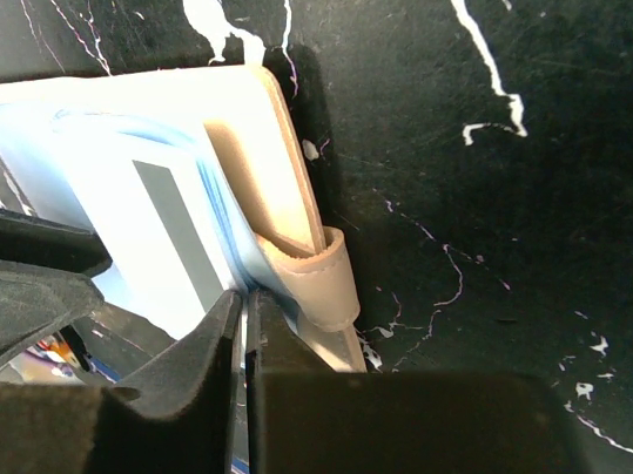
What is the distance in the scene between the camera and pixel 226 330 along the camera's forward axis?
0.11 metres

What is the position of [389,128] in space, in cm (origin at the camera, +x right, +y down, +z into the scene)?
(1.3, -2.0, 9.5)

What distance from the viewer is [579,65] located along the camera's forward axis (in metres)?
0.07

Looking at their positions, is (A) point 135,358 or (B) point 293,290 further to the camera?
(A) point 135,358

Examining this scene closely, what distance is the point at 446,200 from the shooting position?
9.7 centimetres

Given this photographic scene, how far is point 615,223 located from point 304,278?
0.06 metres

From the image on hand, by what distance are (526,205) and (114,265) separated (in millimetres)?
149

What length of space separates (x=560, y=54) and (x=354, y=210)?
0.166ft

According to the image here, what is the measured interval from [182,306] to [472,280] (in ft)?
0.33

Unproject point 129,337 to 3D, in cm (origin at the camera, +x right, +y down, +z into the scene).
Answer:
(-10.0, 5.4, 26.3)

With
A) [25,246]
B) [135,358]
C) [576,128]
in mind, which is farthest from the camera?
[135,358]

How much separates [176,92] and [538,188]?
79mm

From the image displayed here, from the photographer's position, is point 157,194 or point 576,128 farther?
point 157,194

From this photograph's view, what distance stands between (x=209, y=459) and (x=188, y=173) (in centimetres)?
6.4

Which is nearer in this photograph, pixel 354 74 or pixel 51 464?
pixel 51 464

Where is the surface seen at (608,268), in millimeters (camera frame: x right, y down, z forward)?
(47, 5, 87)

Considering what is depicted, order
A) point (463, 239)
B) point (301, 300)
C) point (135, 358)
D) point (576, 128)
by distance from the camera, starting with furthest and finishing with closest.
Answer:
point (135, 358) → point (301, 300) → point (463, 239) → point (576, 128)

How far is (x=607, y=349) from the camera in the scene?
9.6 cm

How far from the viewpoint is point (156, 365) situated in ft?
0.28

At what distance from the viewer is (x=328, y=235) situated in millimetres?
117

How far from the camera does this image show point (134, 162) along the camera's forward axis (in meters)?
0.13

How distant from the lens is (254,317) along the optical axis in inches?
4.70

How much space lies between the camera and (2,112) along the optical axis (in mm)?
178
